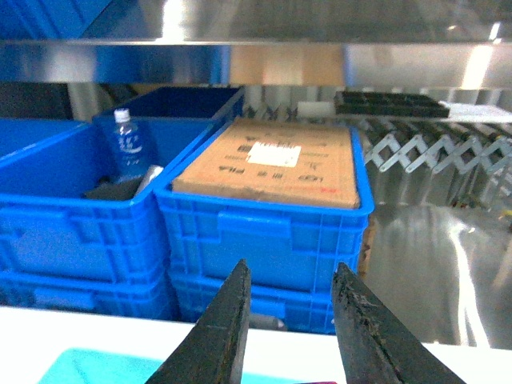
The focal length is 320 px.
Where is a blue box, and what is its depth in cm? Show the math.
Position in the image: (292, 244)
Opposite edges: (163, 213), (372, 210)
Span in the image = sqrt((372 - 163)^2 + (213 - 210)^2) = 209 px
Physical span: about 30.0 cm
Distance from the camera = focal length * physical span / span in the image = 320 * 30.0 / 209 = 45.9 cm
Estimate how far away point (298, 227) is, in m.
0.447
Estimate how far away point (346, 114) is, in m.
1.324
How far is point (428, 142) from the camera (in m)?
1.176
